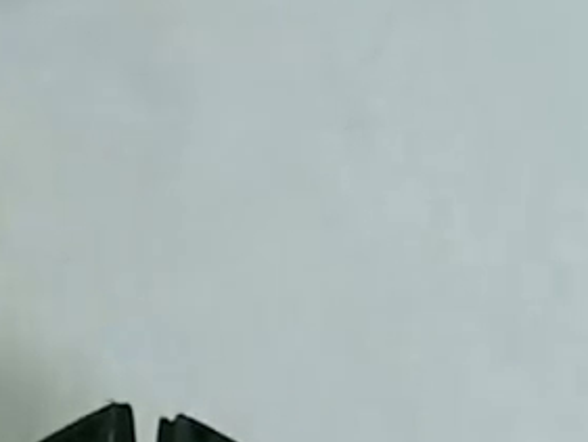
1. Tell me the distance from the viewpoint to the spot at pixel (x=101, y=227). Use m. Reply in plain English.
Looking through the camera, the spot at pixel (x=101, y=227) is about 0.169 meters away.
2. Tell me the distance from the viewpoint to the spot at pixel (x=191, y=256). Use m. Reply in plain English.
Looking through the camera, the spot at pixel (x=191, y=256) is about 0.170 meters away.
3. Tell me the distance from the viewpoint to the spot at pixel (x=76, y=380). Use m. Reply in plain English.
Looking through the camera, the spot at pixel (x=76, y=380) is about 0.158 meters away.
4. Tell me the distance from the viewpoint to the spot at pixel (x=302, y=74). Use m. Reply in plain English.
Looking through the camera, the spot at pixel (x=302, y=74) is about 0.188 meters away.
